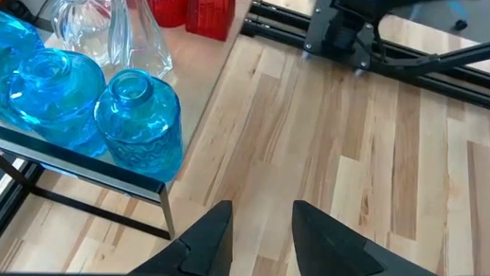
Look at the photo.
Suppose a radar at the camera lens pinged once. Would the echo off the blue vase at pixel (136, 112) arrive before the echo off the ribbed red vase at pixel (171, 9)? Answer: yes
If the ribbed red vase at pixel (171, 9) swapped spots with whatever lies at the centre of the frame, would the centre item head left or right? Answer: left
